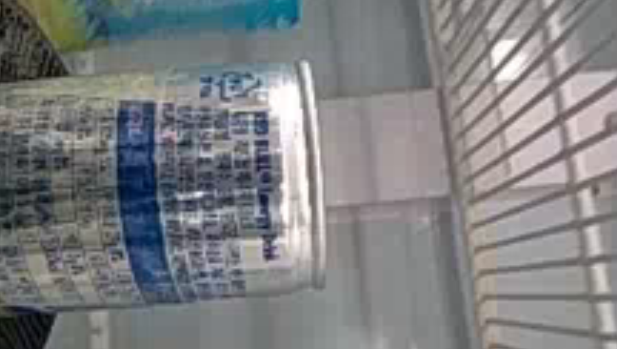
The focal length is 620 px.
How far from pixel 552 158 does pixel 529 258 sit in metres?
0.174

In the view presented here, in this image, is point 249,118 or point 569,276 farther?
point 569,276

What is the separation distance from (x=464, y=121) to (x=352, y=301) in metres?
0.155

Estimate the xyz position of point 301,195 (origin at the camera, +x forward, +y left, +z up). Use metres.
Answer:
(0.128, 0.002, -0.005)

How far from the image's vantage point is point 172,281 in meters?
0.130

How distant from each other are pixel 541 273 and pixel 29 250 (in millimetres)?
420

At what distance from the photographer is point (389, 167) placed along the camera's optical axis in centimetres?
47.6

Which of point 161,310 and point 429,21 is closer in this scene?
point 161,310

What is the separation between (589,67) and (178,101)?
1.444ft

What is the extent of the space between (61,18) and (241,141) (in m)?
0.255

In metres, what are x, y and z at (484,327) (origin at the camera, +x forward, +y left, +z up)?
(0.444, -0.123, -0.109)

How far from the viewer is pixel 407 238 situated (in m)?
0.475

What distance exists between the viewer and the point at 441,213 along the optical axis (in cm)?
47.8

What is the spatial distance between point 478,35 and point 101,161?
0.341 meters

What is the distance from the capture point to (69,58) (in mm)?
476

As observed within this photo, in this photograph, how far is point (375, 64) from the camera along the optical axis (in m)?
0.507

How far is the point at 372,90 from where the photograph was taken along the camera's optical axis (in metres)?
0.502

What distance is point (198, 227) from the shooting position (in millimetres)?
127

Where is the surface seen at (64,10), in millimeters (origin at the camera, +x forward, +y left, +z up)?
(334, 134, 90)

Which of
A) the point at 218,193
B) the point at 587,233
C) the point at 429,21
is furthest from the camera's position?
the point at 429,21

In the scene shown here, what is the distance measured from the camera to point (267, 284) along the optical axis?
0.134m

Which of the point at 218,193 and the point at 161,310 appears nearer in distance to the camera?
the point at 218,193

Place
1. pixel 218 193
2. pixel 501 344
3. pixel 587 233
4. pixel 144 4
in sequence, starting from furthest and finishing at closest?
1. pixel 501 344
2. pixel 144 4
3. pixel 587 233
4. pixel 218 193
